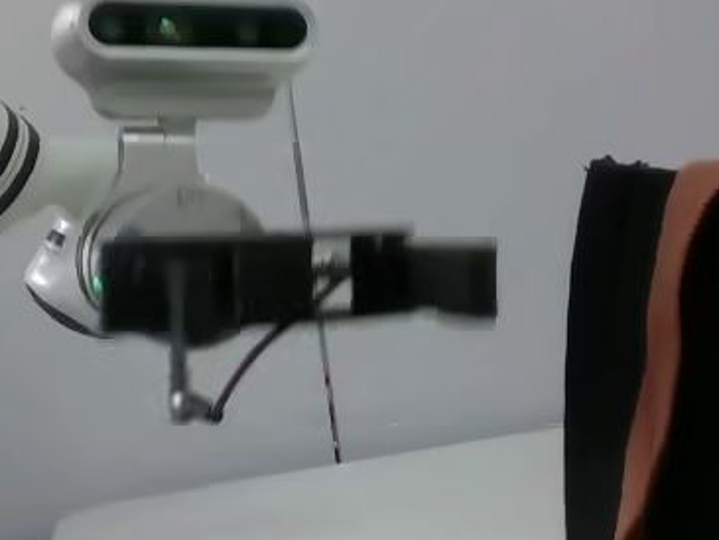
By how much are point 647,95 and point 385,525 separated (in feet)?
1.161

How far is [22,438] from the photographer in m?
0.772

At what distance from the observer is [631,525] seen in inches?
12.79

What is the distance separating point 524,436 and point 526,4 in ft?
0.958

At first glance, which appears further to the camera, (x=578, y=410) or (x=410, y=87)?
(x=410, y=87)

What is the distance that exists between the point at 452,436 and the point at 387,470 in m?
0.068

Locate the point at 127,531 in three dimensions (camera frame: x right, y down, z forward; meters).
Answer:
(-0.142, 0.159, 0.721)

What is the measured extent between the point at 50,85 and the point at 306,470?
1.000 ft

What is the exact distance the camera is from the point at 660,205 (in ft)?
1.118

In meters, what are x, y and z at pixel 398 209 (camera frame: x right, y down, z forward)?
(0.027, -0.041, 0.806)

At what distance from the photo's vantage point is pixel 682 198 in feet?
1.087

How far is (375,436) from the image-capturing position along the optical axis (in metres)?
0.821

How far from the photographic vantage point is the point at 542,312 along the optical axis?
0.835m

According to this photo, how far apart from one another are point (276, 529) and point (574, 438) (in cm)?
35.4

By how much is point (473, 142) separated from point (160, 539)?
13.07 inches

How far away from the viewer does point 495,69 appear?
2.657 ft

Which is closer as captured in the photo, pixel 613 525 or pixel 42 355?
pixel 613 525

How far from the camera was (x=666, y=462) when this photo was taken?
33.2 cm

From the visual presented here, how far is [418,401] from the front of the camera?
824 mm

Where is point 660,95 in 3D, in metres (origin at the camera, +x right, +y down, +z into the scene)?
(0.205, -0.119, 0.835)
